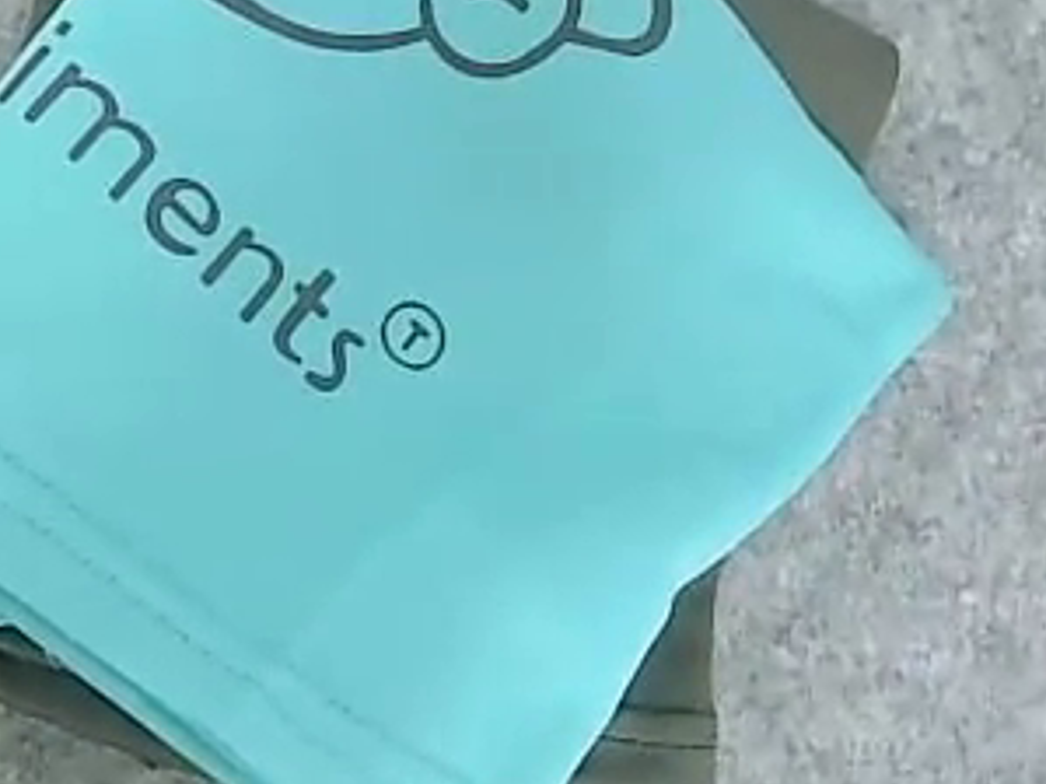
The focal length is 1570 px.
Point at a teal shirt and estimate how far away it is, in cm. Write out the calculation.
Pixel: (379, 358)
Edges: (25, 47), (681, 582)
Apparent size = sqrt((681 - 25)^2 + (582 - 47)^2) = 846 px
True size ≈ 13.8 cm
Distance from the camera = focal length * true size / apparent size = 1570 * 13.8 / 846 = 25.6 cm
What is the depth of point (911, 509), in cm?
33.9
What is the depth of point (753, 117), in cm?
28.5
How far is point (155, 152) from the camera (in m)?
0.255
